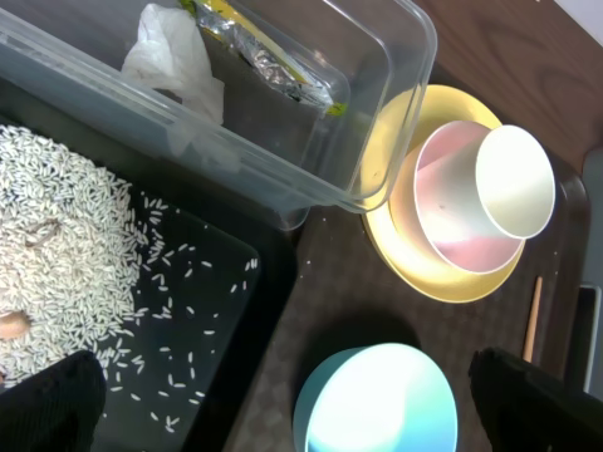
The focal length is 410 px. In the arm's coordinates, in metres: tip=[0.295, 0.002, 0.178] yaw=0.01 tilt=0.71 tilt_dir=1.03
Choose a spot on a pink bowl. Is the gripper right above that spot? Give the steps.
Pink bowl: at (478, 255)
Spot straight below the gripper: (164, 313)
Offset right in the picture ≈ 0.223 m
Offset up in the picture ≈ 0.042 m
Picture right, in the arm's axes = (cos(yaw), sin(yaw)) = (cos(0.01), sin(0.01)) = (1.000, 0.010)
Picture up, in the arm's axes = (-sin(yaw), cos(yaw)) = (-0.010, 1.000)
Move = offset right * picture right + offset up * picture up = 0.223 * (1.000, 0.010) + 0.042 * (-0.010, 1.000) = (0.223, 0.044) m
New position = tip + move = (0.295, 0.002) + (0.223, 0.044) = (0.518, 0.046) m
Length of the move = sqrt(0.223^2 + 0.044^2) = 0.227 m
Lined up (within 0.02 m)? 0.227 >= 0.02, so no
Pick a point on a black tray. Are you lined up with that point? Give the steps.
Black tray: at (249, 239)
Spot straight below the gripper: (164, 313)
Offset right in the picture ≈ 0.055 m
Offset up in the picture ≈ 0.049 m
Picture right, in the arm's axes = (cos(yaw), sin(yaw)) = (cos(0.01), sin(0.01)) = (1.000, 0.010)
Picture up, in the arm's axes = (-sin(yaw), cos(yaw)) = (-0.010, 1.000)
Move = offset right * picture right + offset up * picture up = 0.055 * (1.000, 0.010) + 0.049 * (-0.010, 1.000) = (0.055, 0.050) m
New position = tip + move = (0.295, 0.002) + (0.055, 0.050) = (0.350, 0.052) m
Length of the move = sqrt(0.055^2 + 0.050^2) = 0.074 m
Lined up (within 0.02 m)? 0.074 >= 0.02, so no
